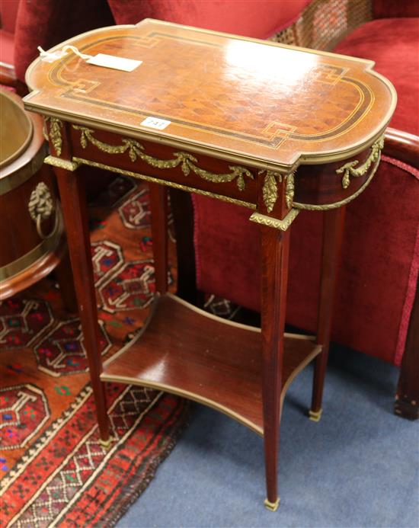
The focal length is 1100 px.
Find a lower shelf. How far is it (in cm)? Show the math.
Pixel: (204, 359)
Edge pixels: (122, 348), (295, 374)
Size in pixels = √((295 − 122)² + (374 − 348)²) = 175 px
Actual size ≈ 31.5 cm
Distance = focal length × actual size / size in pixels = 1100 × 31.5 / 175 = 198.0 cm
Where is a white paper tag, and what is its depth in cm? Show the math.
Pixel: (114, 62)
Edge pixels: (87, 59), (139, 65)
Size in pixels = √((139 − 87)² + (65 − 59)²) = 52 px
Actual size ≈ 8.0 cm
Distance = focal length × actual size / size in pixels = 1100 × 8.0 / 52 = 169.2 cm
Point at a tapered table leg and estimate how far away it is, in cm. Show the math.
Pixel: (272, 348)
Edge pixels: (270, 508), (274, 229)
Size in pixels = √((274 − 270)² + (508 − 229)²) = 279 px
Actual size ≈ 42.0 cm
Distance = focal length × actual size / size in pixels = 1100 × 42.0 / 279 = 165.6 cm
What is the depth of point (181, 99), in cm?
162.3
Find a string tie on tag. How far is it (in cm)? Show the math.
Pixel: (61, 53)
Edge pixels: (39, 54), (91, 55)
Size in pixels = √((91 − 39)² + (55 − 54)²) = 52 px
Actual size ≈ 8.0 cm
Distance = focal length × actual size / size in pixels = 1100 × 8.0 / 52 = 169.2 cm
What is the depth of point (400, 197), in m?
1.81
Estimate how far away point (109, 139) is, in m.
1.61
